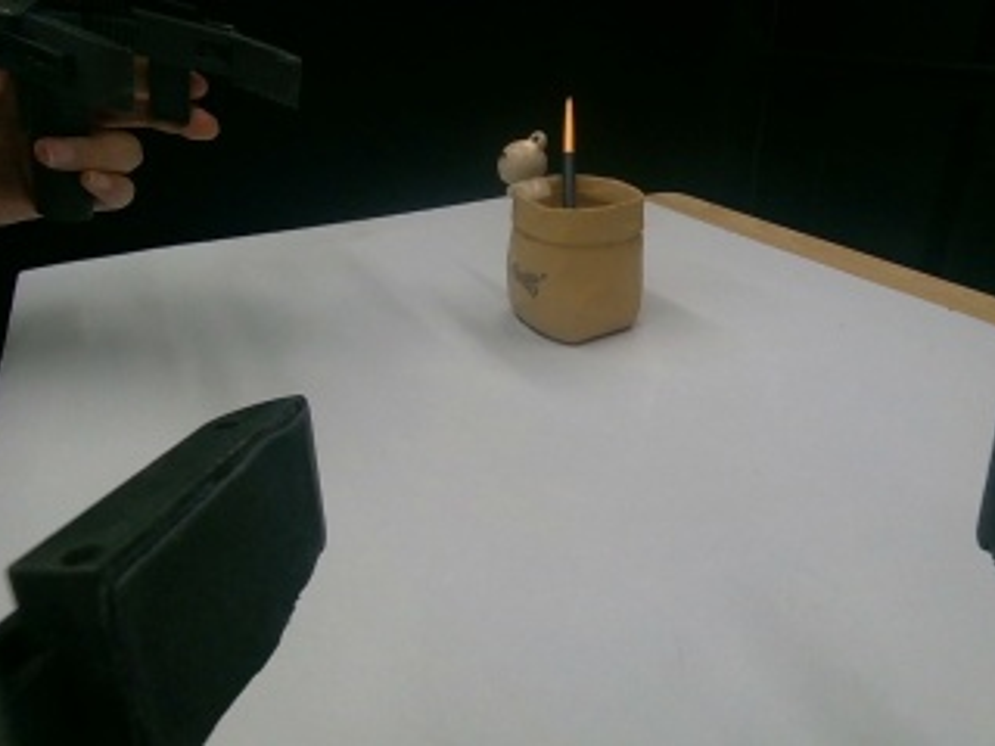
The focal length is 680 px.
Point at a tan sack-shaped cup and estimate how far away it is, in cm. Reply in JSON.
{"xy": [576, 244], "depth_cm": 35.4}
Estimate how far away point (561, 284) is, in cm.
36.5
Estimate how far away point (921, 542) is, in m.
0.24
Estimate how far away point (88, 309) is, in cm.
41.7
